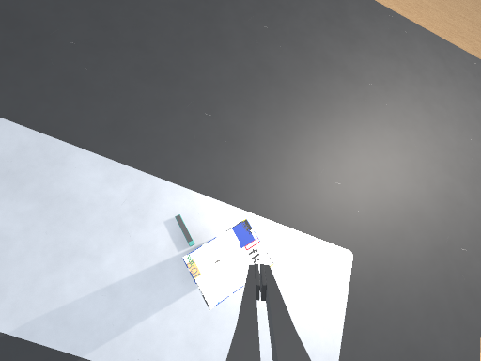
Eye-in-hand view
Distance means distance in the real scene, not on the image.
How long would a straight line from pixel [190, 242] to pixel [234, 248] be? 15.6 cm
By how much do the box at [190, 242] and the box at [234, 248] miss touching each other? 1.0 cm
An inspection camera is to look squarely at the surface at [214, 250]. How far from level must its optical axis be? 90 deg
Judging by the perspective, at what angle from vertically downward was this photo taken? 21 deg
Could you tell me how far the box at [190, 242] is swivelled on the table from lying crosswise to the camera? 60 deg
